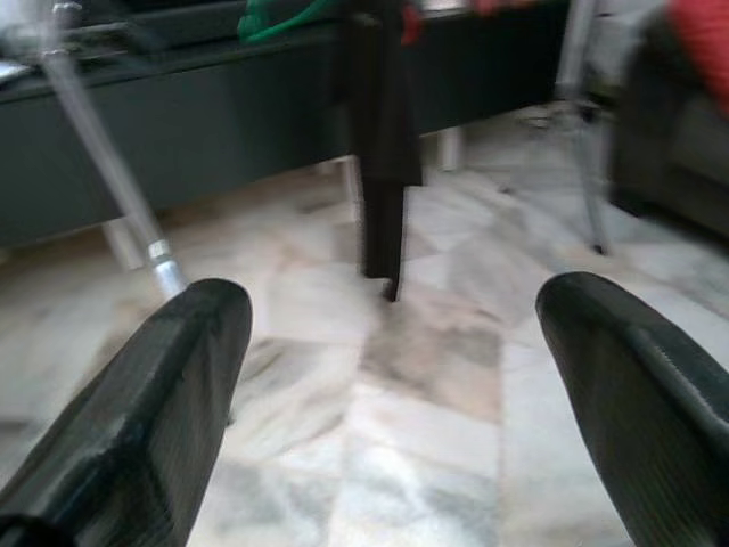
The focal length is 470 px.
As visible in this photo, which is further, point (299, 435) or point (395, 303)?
point (395, 303)

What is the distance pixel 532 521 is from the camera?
77.9 cm

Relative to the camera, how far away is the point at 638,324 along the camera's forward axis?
0.073 m

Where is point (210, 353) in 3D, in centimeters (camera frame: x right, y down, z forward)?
(-2.6, 1.3, 7.5)

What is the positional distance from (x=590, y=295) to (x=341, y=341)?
102.9 centimetres

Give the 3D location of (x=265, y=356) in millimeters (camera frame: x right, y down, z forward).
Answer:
(-241, 191, 1081)

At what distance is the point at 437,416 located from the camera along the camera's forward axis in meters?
0.932

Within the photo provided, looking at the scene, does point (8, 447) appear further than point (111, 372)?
Yes

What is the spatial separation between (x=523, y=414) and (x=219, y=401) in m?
0.943

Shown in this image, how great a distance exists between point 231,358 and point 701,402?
77 millimetres

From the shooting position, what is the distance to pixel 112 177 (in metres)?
0.766

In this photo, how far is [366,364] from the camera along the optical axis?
104.5 cm

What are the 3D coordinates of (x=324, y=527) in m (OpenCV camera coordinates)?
(-0.077, 0.431, 0.790)

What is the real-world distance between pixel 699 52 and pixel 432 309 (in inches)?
32.96

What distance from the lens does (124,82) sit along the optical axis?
100.4cm

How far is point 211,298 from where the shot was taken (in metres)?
0.085

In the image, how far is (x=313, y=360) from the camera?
41.72 inches

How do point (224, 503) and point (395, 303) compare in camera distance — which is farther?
point (395, 303)

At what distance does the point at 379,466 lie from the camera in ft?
2.830

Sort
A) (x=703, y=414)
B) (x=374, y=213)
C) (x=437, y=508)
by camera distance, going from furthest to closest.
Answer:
(x=374, y=213), (x=437, y=508), (x=703, y=414)

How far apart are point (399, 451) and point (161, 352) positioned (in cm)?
88.2

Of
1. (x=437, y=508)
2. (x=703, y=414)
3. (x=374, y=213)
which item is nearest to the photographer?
(x=703, y=414)
